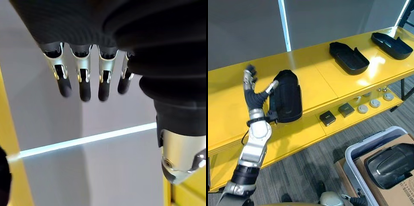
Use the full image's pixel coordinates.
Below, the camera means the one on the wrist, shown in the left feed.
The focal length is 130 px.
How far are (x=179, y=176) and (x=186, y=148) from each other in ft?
0.227

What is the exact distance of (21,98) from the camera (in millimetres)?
662

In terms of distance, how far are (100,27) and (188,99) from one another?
0.056 metres

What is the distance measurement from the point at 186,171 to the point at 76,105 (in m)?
0.650

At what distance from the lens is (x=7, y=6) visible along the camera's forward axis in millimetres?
629

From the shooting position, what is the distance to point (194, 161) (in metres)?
0.142

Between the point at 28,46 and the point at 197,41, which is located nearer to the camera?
the point at 197,41

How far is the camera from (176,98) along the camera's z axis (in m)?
0.065

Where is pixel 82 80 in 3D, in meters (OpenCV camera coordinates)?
(-0.026, -0.027, 0.163)

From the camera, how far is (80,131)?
2.523ft

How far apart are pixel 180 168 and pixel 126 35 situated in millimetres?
173

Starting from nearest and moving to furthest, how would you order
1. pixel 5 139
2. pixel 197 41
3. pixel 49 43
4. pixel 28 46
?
pixel 197 41
pixel 49 43
pixel 5 139
pixel 28 46

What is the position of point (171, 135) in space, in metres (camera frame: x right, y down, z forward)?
(0.075, 0.036, 0.136)

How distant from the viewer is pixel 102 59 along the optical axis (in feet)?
0.436

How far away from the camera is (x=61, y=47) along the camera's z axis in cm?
12.2

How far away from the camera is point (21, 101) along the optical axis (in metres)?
0.662

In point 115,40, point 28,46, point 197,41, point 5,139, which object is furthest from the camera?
point 28,46

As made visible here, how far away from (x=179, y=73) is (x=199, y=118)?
6.7cm

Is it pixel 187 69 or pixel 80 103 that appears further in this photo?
pixel 80 103

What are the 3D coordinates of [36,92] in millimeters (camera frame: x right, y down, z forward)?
(-335, -49, 681)

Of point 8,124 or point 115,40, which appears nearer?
point 115,40

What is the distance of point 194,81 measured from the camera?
5.8 cm

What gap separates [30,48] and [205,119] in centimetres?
76.6
